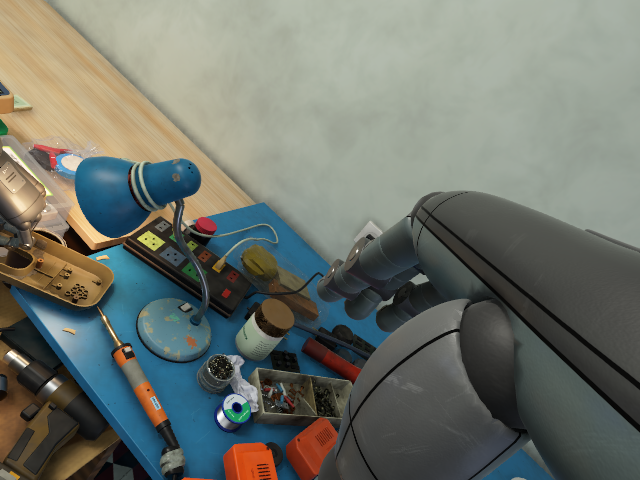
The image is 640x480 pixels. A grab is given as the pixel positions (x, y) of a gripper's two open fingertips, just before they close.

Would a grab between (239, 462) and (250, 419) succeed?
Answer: No

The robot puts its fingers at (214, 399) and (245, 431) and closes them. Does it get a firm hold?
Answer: Yes

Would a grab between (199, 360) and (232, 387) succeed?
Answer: Yes

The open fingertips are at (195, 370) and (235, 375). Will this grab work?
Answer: Yes

